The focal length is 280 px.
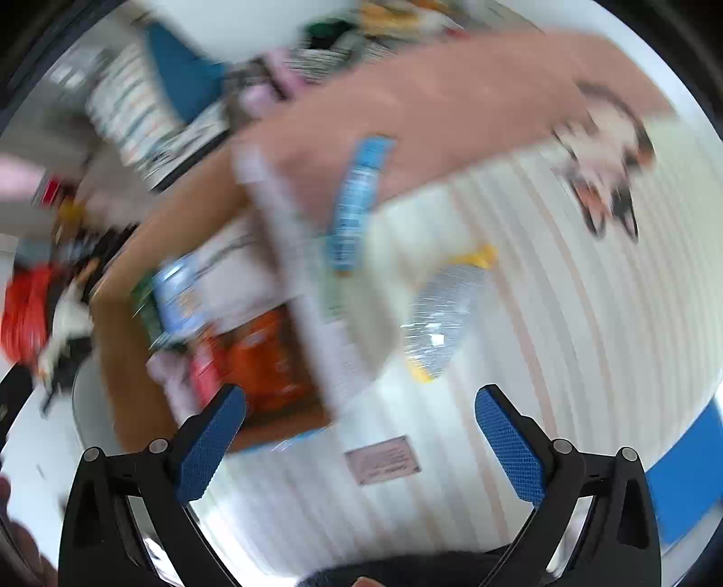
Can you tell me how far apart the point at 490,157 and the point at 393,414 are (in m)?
0.286

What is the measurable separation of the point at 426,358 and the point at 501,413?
16.8 cm

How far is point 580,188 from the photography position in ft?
0.701

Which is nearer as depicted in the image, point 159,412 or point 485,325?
point 485,325

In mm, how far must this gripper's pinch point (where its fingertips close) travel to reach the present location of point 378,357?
135

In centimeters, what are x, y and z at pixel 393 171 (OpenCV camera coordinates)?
(3.7, -14.2, 26.8)

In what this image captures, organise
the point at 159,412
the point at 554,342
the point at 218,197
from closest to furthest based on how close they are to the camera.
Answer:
the point at 554,342, the point at 218,197, the point at 159,412

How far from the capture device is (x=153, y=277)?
0.291 metres

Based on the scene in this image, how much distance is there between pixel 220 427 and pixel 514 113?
1.284 feet

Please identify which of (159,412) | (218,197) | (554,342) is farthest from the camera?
(159,412)

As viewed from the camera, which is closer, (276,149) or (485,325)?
(485,325)

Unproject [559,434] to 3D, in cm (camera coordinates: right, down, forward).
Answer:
(20.8, 13.2, 21.1)

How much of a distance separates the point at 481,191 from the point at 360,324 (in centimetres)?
18.2

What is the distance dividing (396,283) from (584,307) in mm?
199

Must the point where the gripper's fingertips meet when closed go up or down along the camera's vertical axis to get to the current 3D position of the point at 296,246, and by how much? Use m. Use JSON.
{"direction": "up", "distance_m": 0.075}

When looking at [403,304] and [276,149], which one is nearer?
[403,304]

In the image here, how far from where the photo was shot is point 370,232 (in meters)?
0.269

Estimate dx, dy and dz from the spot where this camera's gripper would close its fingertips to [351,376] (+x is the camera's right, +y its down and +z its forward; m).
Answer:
(-0.006, 0.008, 0.044)

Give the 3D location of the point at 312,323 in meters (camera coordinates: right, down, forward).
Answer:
(-0.028, 0.010, 0.163)

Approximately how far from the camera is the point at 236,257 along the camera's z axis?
0.234 m

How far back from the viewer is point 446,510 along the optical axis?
0.770ft

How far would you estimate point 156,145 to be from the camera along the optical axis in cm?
67.6

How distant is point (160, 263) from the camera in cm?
29.2

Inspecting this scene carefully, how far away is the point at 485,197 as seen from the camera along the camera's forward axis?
0.798 feet

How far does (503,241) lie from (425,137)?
14.3 centimetres

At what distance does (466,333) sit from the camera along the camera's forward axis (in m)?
0.243

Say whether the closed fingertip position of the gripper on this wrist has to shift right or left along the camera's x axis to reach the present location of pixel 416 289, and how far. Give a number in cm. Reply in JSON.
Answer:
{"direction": "right", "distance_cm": 5.3}
